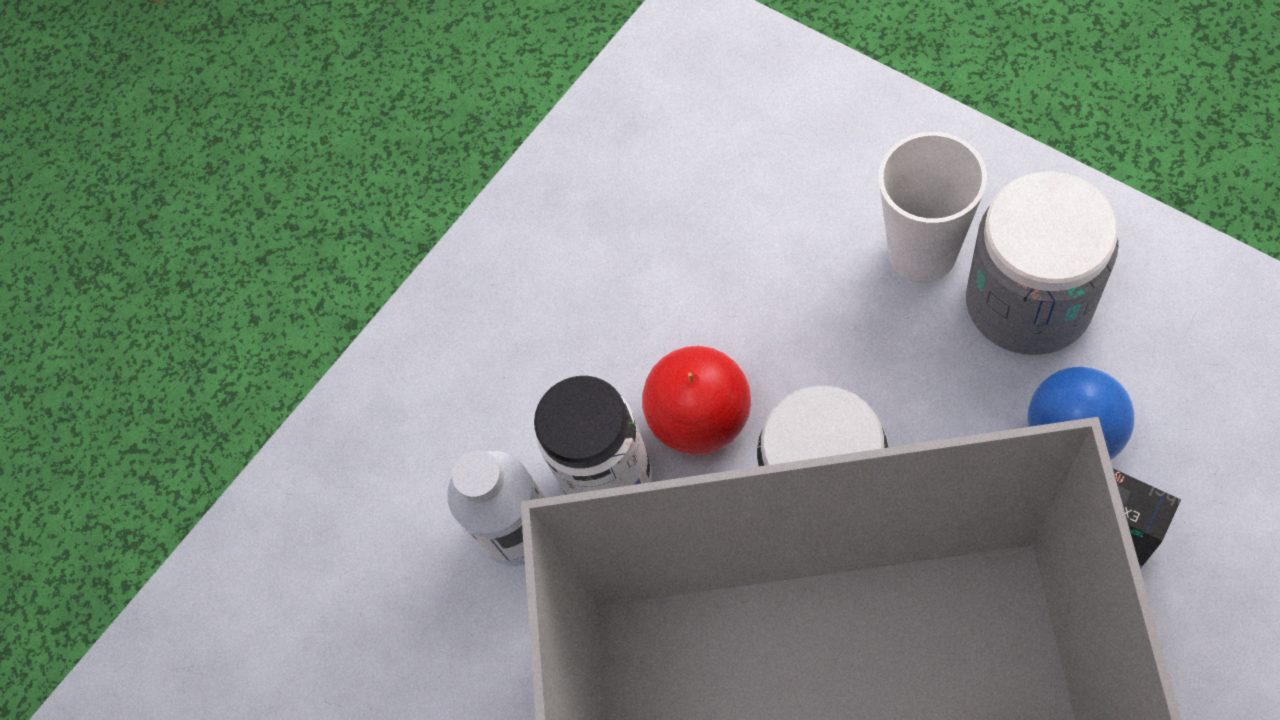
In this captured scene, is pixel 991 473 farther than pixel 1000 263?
No

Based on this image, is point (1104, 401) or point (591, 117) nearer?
point (1104, 401)

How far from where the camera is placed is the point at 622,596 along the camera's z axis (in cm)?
86.7

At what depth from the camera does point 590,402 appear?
0.822 metres

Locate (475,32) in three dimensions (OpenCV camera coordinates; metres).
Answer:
(-0.235, -0.467, 1.871)

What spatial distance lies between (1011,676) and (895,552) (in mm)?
105

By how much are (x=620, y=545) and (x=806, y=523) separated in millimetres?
109

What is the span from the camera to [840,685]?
0.841 metres

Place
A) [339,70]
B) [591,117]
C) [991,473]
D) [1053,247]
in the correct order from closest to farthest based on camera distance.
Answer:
[991,473] → [1053,247] → [591,117] → [339,70]

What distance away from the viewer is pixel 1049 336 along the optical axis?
0.885m

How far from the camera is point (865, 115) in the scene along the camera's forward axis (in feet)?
3.335

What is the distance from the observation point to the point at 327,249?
1.754 m

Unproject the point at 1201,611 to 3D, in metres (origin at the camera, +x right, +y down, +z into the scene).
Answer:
(0.356, 0.160, 0.833)

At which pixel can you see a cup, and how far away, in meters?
(929, 191), 0.932 meters

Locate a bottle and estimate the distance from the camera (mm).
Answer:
(492,502), 822 mm

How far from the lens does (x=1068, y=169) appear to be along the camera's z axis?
97.4 centimetres

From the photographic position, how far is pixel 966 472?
27.97 inches

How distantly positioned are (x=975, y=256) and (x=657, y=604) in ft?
1.031

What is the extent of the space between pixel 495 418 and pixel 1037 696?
0.414m
